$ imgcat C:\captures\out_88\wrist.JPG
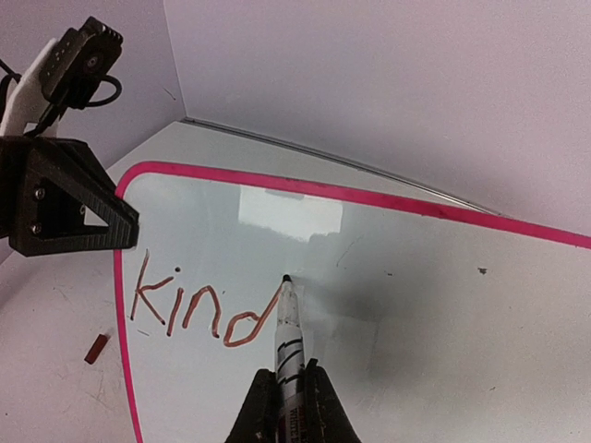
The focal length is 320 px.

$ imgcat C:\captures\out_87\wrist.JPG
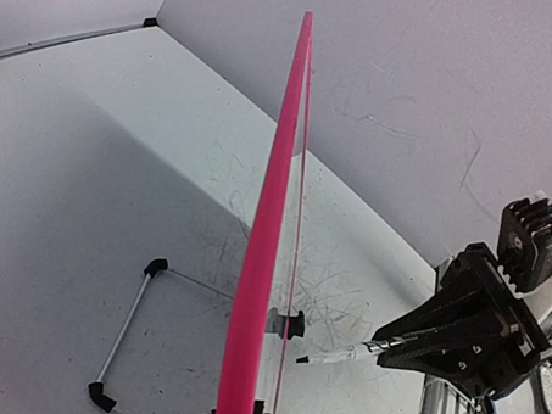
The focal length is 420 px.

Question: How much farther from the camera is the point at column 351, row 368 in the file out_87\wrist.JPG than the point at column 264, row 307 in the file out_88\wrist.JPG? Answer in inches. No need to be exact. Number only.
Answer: 12

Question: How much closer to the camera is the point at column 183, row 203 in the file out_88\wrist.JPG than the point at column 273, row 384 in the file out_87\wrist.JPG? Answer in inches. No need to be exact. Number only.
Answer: 9

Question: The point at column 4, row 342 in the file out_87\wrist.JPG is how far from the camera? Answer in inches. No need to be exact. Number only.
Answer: 10

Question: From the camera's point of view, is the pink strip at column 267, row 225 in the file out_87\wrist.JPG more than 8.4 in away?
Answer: no

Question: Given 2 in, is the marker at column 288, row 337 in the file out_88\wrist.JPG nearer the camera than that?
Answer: no

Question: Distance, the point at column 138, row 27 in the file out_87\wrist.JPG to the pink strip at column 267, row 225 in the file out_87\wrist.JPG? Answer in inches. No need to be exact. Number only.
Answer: 31

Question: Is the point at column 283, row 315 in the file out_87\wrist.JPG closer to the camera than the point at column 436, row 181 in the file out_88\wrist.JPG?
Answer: yes

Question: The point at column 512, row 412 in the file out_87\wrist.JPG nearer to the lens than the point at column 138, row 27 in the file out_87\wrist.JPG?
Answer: yes

